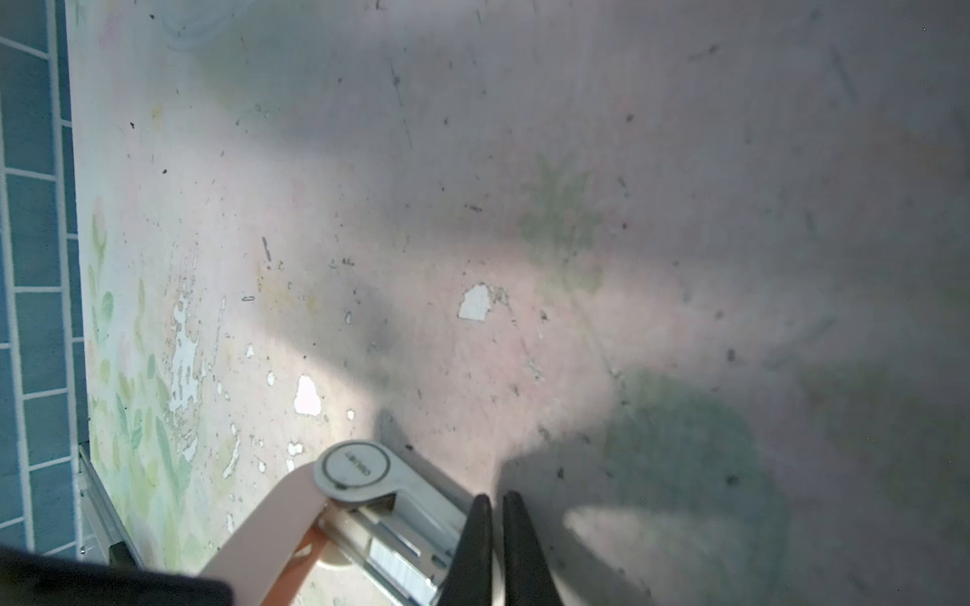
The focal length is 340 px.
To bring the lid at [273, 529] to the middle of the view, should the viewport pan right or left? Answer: Left.
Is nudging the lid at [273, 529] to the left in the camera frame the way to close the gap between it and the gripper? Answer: No.
